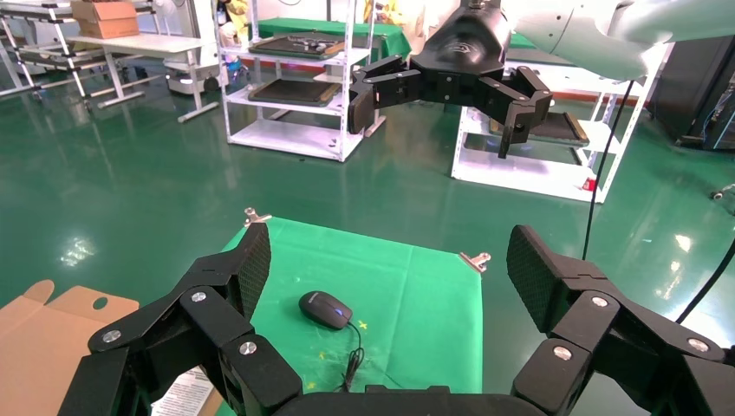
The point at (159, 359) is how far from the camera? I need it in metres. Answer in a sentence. Its depth is about 0.10 m.
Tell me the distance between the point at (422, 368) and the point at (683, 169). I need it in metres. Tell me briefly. 3.44 m
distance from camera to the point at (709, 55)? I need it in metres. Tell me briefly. About 3.08 m.
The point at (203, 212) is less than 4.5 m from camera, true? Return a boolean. True
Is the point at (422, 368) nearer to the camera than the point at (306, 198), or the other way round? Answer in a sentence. The point at (422, 368) is nearer the lens.
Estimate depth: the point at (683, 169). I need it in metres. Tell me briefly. About 2.99 m.
